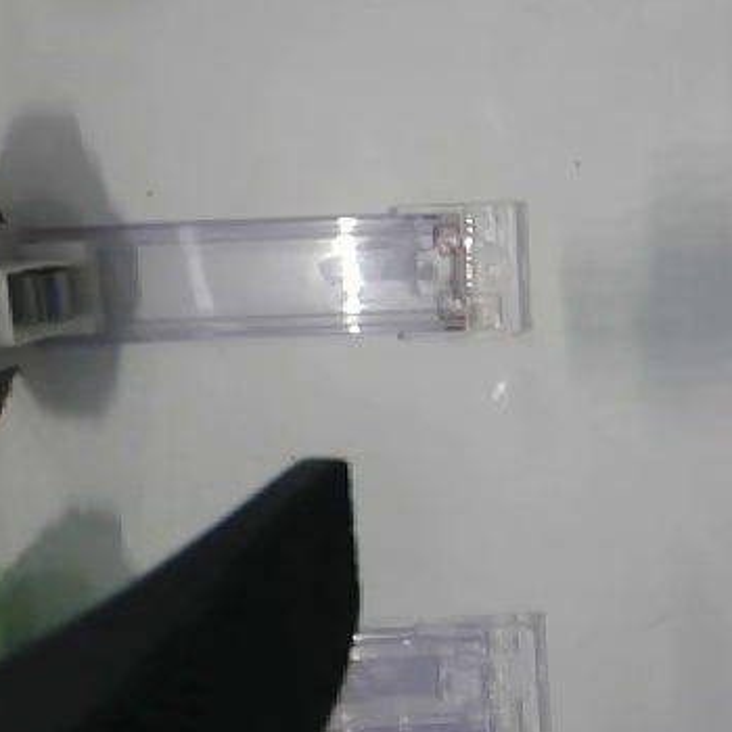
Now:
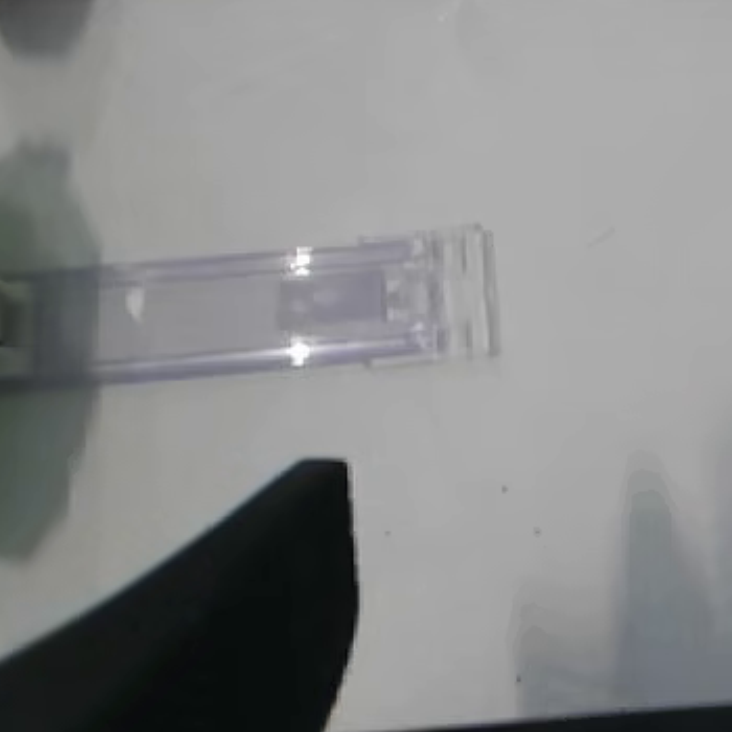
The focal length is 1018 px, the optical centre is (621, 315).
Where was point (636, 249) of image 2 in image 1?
[687, 634]
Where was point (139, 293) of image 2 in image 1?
hidden
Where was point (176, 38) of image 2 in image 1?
[215, 402]
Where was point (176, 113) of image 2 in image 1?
[224, 484]
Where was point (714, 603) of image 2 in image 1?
out of view
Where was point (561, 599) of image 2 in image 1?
out of view
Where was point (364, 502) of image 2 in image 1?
out of view
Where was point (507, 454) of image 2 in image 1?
out of view
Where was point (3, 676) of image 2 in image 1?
on the gripper
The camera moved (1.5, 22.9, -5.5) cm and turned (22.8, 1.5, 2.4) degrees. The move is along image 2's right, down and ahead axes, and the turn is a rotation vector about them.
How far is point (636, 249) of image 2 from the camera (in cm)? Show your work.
Match in image 1: (687, 634)
Lens distortion: small
Corrected for the turn = (687, 634) rotated by (-22.8, -1.5, -2.4) degrees = (699, 1170)
Shift in y = 1170 - 249 = 921 px
Pixels from centre = 1170 - 315 = 855 px
Depth = (focal length * move down - pixels from centre * move ahead) / shift = (1018 * 22.9 - 855 * (-5.5)) / 921 = (23312.2 - (-4702.5)) / 921 = 28014.7 / 921 = 30.4 cm
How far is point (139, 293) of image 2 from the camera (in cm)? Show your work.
Match in image 1: hidden, so can't triangulate
Depth: about 29.7 cm
